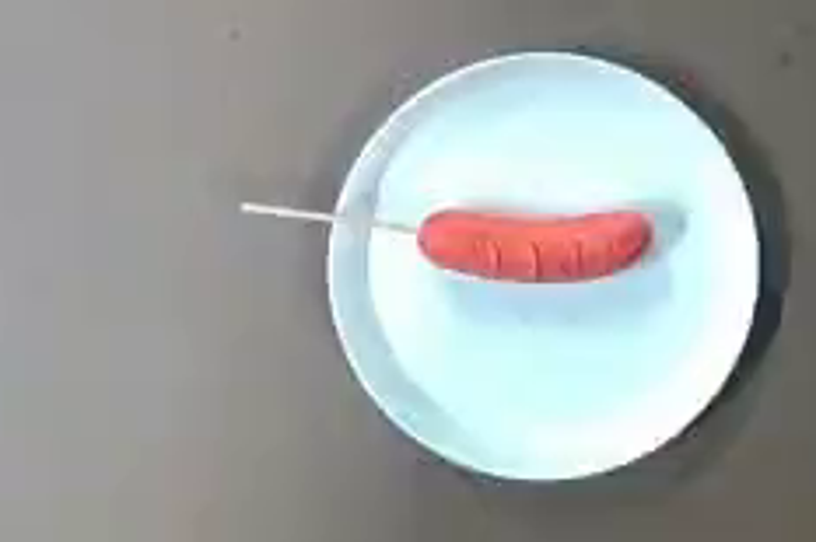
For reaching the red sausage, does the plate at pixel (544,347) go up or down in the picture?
up
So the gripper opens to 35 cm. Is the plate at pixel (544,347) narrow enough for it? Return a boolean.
true
